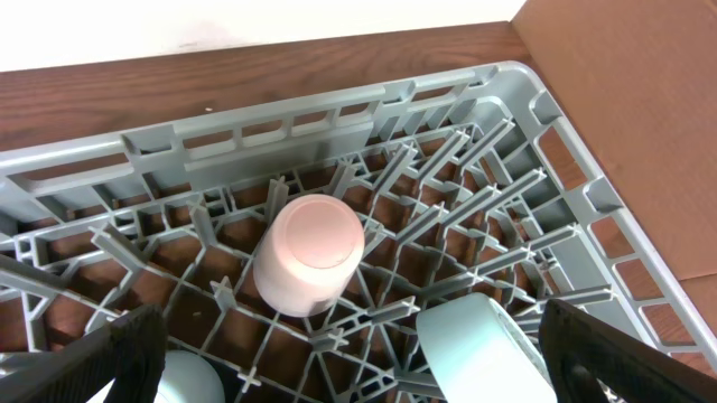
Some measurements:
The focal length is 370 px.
Q: Can you tell how far the pinkish-white cup is from the camera?
A: That's 0.21 m.
Q: Looking at the image, is the pinkish-white cup situated on the gripper's left or right?
A: I'd say left.
